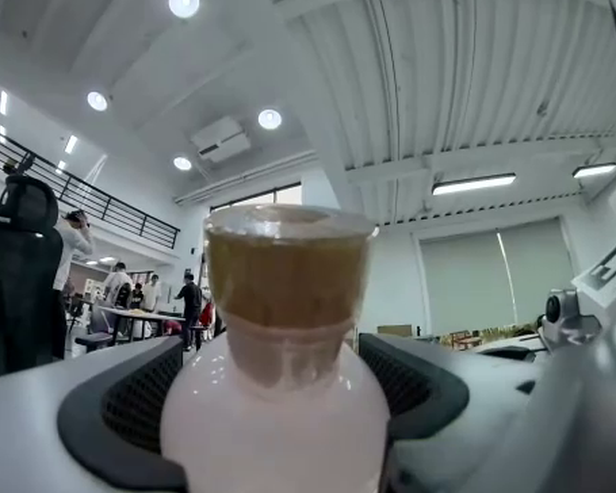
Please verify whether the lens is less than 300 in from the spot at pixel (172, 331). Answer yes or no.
Yes.
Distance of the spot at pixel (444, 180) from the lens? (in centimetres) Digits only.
271.0
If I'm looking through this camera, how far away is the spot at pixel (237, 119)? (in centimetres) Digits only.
453.9
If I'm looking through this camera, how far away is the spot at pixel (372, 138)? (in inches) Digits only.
79.7
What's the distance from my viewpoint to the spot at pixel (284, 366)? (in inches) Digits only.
2.2
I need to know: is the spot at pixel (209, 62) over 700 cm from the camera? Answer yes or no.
No.
